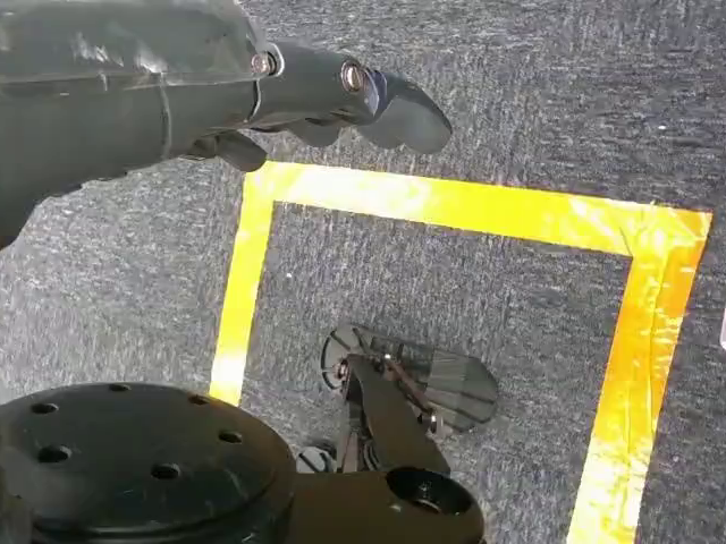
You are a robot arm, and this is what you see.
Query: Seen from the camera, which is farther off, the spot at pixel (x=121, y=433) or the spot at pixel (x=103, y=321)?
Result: Farther: the spot at pixel (x=103, y=321)
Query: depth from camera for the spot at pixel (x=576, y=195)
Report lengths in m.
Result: Roughly 0.691 m from the viewpoint.
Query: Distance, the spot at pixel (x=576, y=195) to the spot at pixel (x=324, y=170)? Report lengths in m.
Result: Around 0.391 m.
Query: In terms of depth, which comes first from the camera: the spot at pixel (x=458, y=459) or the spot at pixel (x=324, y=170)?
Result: The spot at pixel (x=458, y=459) is closer.
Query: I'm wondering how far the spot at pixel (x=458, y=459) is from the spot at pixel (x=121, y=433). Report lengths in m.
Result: The distance is about 0.655 m.
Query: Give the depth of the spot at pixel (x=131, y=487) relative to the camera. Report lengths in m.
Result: That's 0.132 m.
